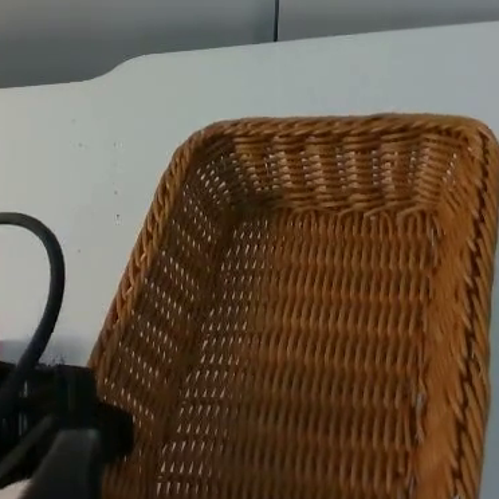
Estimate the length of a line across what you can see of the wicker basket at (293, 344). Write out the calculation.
Real size ≈ 20.2 cm
Edges: (100, 338), (487, 342)
Size in the image = √((487 − 100)² + (342 − 338)²) = 387 px
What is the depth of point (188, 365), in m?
0.522
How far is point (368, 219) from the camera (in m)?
0.576
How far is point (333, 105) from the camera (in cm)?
67.2
